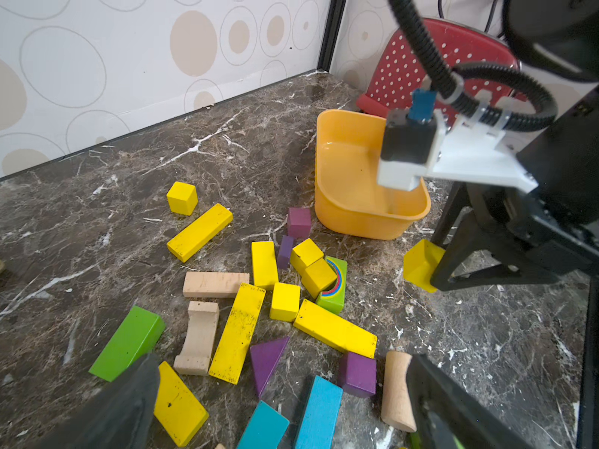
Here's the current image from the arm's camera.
- Compare the depth of the spot at pixel <142, 392> and the spot at pixel <129, 298>; which is closer to the camera?
- The spot at pixel <142, 392>
- Depth estimate for the spot at pixel <504, 112>, please.
- Roughly 0.162 metres
- Looking at this photo, is the spot at pixel <85, 185> or the spot at pixel <376, 114> farther from where the picture was taken?
- The spot at pixel <376, 114>
